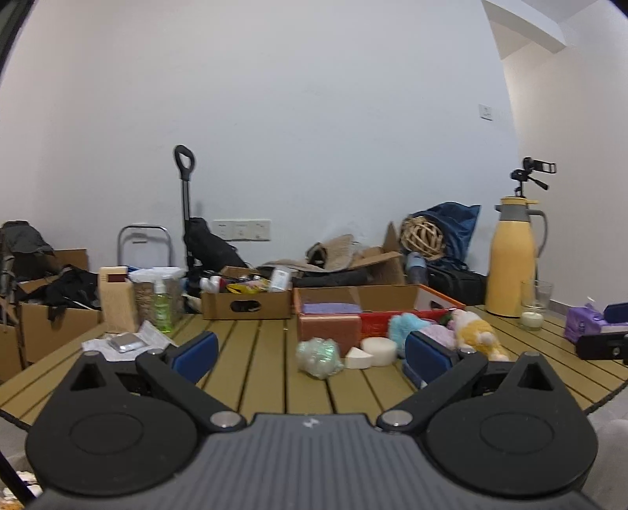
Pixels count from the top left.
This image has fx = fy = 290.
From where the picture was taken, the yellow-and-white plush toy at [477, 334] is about 34.7 centimeters away.
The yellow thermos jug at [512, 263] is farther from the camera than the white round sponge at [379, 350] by 16.5 centimeters.
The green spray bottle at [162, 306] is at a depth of 55.9 centimeters.
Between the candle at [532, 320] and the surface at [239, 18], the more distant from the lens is the surface at [239, 18].
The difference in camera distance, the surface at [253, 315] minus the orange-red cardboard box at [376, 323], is 17.5 centimeters.
